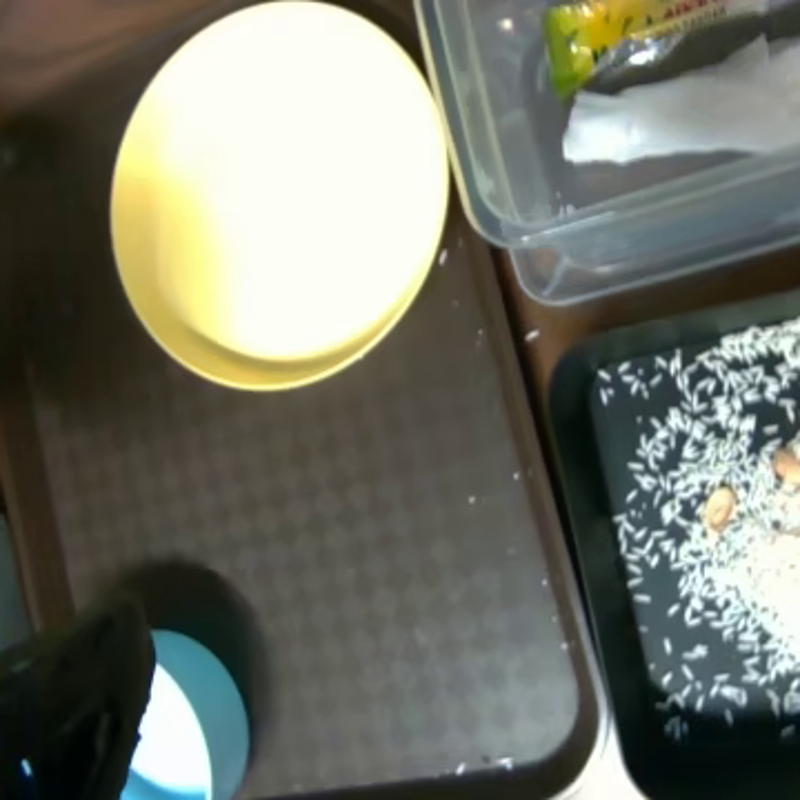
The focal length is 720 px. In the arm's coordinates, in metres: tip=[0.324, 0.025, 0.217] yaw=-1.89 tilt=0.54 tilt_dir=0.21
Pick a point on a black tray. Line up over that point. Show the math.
Black tray: pixel (736, 758)
Going straight down, the gripper lands at: (651, 493)
Gap right in the image ~ 0.035 m
Gap up in the image ~ -0.109 m
Image right, in the arm's axes = (cos(yaw), sin(yaw)) = (cos(-1.89), sin(-1.89)) = (-0.314, -0.949)
Image up, in the arm's axes = (-sin(yaw), cos(yaw)) = (0.949, -0.314)
Move = gap right * image right + gap up * image up = 0.035 * (-0.314, -0.949) + (-0.109) * (0.949, -0.314) = (-0.114, 0.001) m
New position = tip + move = (0.324, 0.025) + (-0.114, 0.001) = (0.210, 0.026) m
Distance to move = sqrt((-0.114)**2 + 0.001**2) = 0.114 m
Lined up before moving (within 0.02 m)? 0.114 >= 0.02, so no
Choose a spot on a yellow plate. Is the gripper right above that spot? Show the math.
Yellow plate: pixel (283, 156)
Going straight down, the gripper lands at: (651, 493)
Gap right in the image ~ -0.179 m
Gap up in the image ~ 0.163 m
Image right, in the arm's axes = (cos(yaw), sin(yaw)) = (cos(-1.89), sin(-1.89)) = (-0.314, -0.949)
Image up, in the arm's axes = (-sin(yaw), cos(yaw)) = (0.949, -0.314)
Move = gap right * image right + gap up * image up = -0.179 * (-0.314, -0.949) + 0.163 * (0.949, -0.314) = (0.211, 0.119) m
New position = tip + move = (0.324, 0.025) + (0.211, 0.119) = (0.535, 0.144) m
Distance to move = sqrt(0.211**2 + 0.119**2) = 0.242 m
Lined up (within 0.02 m)? 0.242 >= 0.02, so no
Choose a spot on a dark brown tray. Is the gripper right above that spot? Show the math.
Dark brown tray: pixel (347, 490)
Going straight down, the gripper lands at: (651, 493)
Gap right in the image ~ -0.144 m
Gap up in the image ~ -0.003 m
Image right, in the arm's axes = (cos(yaw), sin(yaw)) = (cos(-1.89), sin(-1.89)) = (-0.314, -0.949)
Image up, in the arm's axes = (-sin(yaw), cos(yaw)) = (0.949, -0.314)
Move = gap right * image right + gap up * image up = -0.144 * (-0.314, -0.949) + (-0.003) * (0.949, -0.314) = (0.042, 0.138) m
New position = tip + move = (0.324, 0.025) + (0.042, 0.138) = (0.366, 0.163) m
Distance to move = sqrt(0.042**2 + 0.138**2) = 0.144 m
Lined up (within 0.02 m)? 0.144 >= 0.02, so no
